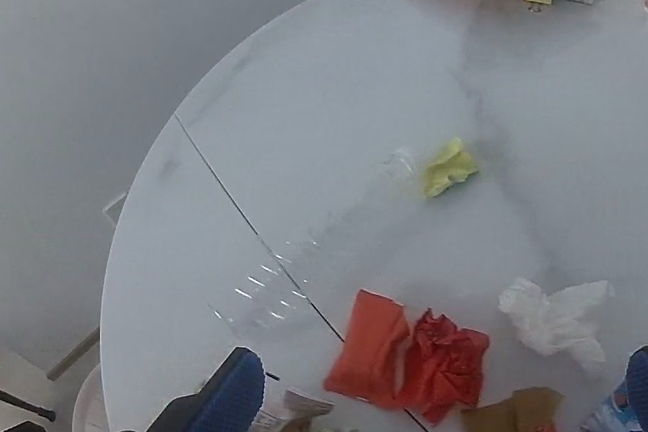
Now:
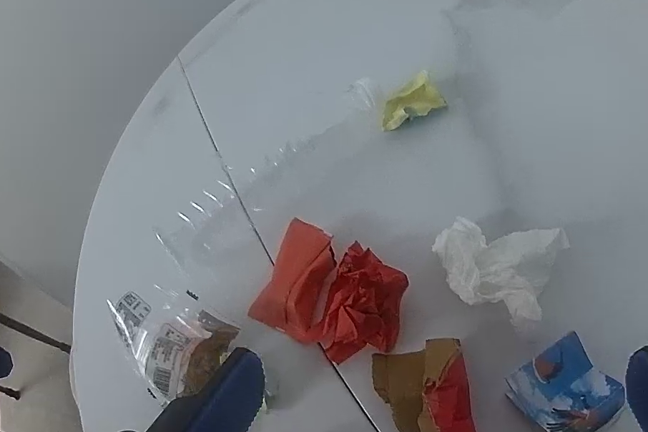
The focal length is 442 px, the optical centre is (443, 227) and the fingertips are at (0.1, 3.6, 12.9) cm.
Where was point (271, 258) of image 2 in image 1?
[334, 328]
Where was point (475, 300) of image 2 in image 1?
[549, 351]
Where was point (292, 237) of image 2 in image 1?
[362, 308]
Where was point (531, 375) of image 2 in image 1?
[611, 407]
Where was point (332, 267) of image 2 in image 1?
[406, 335]
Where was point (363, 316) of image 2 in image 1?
[460, 378]
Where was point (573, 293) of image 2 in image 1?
[625, 335]
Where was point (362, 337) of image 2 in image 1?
[459, 397]
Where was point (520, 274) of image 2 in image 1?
[583, 324]
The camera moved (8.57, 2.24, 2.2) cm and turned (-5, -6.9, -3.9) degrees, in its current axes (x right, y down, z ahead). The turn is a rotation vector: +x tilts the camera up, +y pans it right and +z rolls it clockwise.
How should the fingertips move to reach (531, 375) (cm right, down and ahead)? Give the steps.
Same point in image 1: (611, 407)
Lens distortion: too large to triangulate
Depth by eye ≈ 23.0 cm
Right of the camera ≈ 4.8 cm
Down from the camera ≈ 8.1 cm
Offset = (right, down, depth) − fingertips = (4.8, 8.1, 23.0) − (0.1, 3.6, 12.9) = (4.7, 4.5, 10.1) cm
Between the fingers? no
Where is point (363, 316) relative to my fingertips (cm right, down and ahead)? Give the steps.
Same point in image 1: (460, 378)
Lens distortion: small
Without the rotation = (460, 378) rotated by (5, 6.9, 3.9) degrees = (504, 340)
Shift in x = 504 − 363 = 141 px
Pixels from centre = 504 − 443 = 61 px
Depth = (focal length × move right − pixels from centre × move ahead) / shift = (442 × 8.57 − 61 × 2.2) / 141 = (3787.94 − 134.2) / 141 = 3653.74 / 141 = 25.9 cm
Right of the camera ≈ -4.8 cm
Down from the camera ≈ 5.4 cm
Offset = (right, down, depth) − fingertips = (-4.8, 5.4, 25.9) − (0.1, 3.6, 12.9) = (-4.9, 1.8, 13.0) cm
Between the fingers? no
